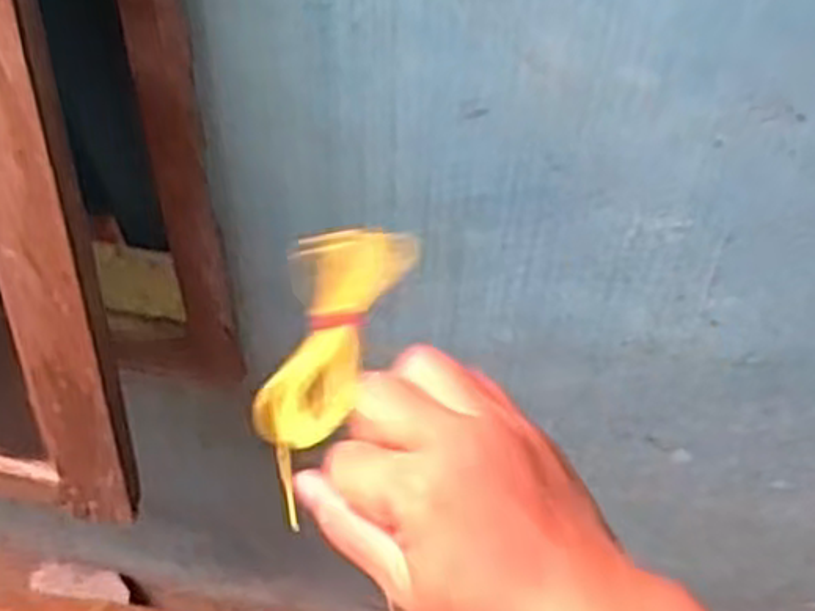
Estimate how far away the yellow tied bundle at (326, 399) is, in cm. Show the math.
Edges: (415, 236), (288, 526)
Real span ~ 13.0 cm
Apparent span = sqrt((415 - 288)**2 + (526 - 236)**2) = 317 px
Focal length ~ 1140 px
Depth = focal length * real span / apparent span = 1140 * 13.0 / 317 = 46.8 cm
